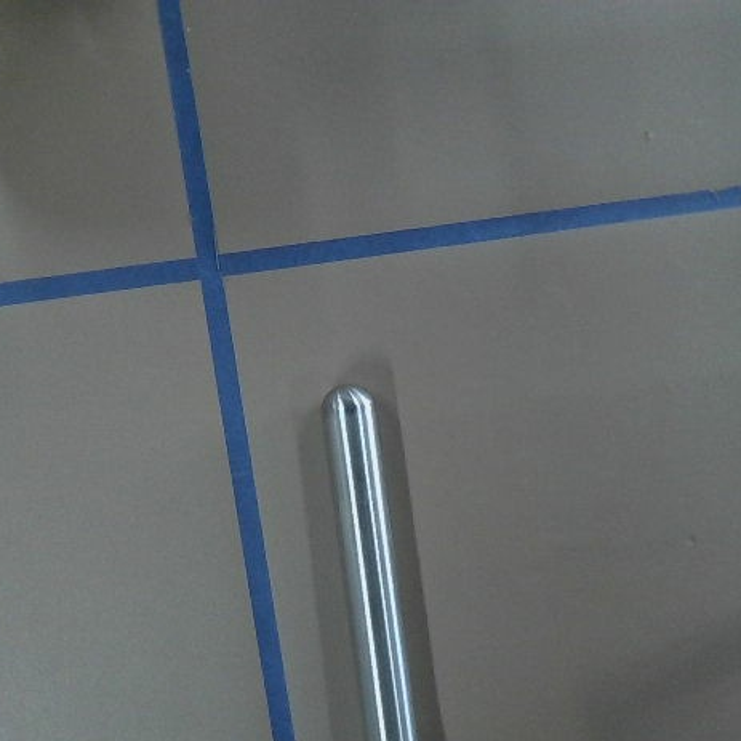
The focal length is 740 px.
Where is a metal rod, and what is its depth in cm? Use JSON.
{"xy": [349, 415], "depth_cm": 32.7}
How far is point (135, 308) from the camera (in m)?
0.32
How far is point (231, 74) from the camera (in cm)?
32.1
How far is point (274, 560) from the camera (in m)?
0.34
